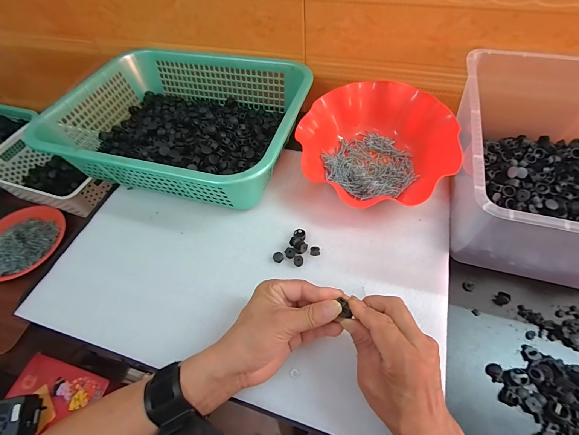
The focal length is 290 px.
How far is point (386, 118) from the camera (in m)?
0.416
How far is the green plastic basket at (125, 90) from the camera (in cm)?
48.9
